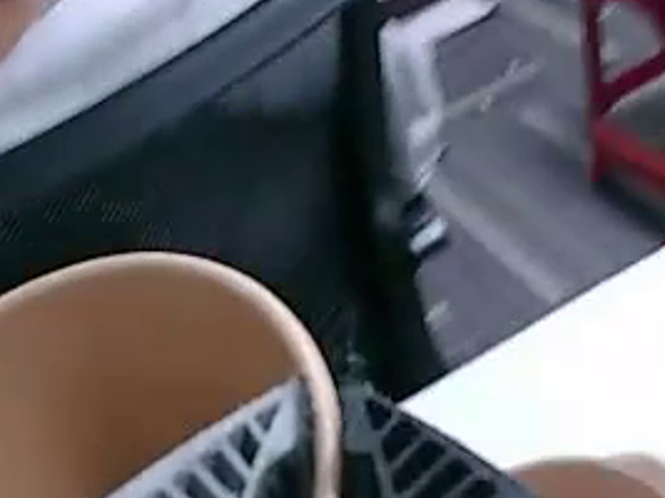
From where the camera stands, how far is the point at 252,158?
658mm

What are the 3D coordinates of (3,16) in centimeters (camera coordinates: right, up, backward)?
(-17.2, 12.2, -59.5)

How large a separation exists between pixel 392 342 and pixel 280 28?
39.7 centimetres

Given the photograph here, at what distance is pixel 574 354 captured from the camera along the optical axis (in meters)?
0.559

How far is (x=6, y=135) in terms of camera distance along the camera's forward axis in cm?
57.8

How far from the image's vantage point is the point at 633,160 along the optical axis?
1783 millimetres

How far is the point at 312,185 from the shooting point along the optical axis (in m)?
0.715

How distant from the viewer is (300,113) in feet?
2.191

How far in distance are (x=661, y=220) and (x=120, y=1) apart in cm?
133.6

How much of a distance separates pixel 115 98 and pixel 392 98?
284 mm

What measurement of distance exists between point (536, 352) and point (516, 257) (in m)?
1.257

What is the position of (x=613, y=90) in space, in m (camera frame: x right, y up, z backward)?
(0.476, 0.267, -1.874)

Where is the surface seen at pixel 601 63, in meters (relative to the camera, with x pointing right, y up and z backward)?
(0.445, 0.307, -1.831)

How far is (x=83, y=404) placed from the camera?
19.3 centimetres

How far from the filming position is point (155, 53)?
0.585 meters

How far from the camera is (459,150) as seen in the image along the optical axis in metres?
2.098
